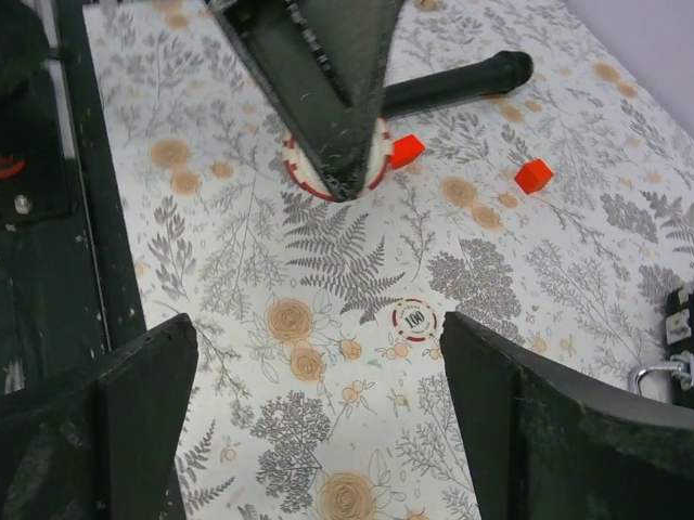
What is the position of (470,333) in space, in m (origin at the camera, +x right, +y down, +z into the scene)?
(0.032, 0.019, 0.123)

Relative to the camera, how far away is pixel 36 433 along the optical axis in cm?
6.4

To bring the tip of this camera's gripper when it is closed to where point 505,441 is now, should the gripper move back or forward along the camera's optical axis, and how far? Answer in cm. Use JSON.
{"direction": "back", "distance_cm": 5.0}

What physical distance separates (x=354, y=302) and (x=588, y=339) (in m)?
0.223

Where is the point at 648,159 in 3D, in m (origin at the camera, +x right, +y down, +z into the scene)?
(0.372, -0.124, 0.598)

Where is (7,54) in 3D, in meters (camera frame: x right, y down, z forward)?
(-0.254, -0.154, 0.335)

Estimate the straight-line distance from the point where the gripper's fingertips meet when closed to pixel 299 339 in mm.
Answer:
249

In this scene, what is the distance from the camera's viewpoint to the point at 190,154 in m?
0.470

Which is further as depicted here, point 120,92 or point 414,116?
point 414,116

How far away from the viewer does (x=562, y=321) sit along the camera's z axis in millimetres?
451

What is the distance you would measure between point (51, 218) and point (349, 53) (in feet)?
1.163

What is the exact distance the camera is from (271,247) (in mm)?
432

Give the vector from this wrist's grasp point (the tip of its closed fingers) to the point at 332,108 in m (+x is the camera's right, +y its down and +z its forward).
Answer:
(0.004, -0.075, 0.022)

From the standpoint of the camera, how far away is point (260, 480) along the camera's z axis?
1.088 ft

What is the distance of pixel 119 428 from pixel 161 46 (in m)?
0.566

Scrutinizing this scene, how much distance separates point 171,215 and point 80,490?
0.383 metres

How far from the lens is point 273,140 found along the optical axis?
1.640 feet

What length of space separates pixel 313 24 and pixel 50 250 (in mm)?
340

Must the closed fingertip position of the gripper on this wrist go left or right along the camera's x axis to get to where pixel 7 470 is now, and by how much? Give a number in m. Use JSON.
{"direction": "left", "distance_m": 0.035}

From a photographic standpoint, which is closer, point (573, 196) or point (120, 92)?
point (120, 92)

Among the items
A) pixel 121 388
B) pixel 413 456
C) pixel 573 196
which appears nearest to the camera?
pixel 121 388

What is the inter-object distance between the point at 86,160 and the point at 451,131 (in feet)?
1.311

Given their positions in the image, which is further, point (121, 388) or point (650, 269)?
point (650, 269)

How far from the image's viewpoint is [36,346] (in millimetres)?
346

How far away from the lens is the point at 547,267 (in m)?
0.482

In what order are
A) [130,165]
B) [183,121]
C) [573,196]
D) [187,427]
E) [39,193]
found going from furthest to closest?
1. [573,196]
2. [183,121]
3. [130,165]
4. [39,193]
5. [187,427]

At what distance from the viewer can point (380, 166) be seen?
0.190 m
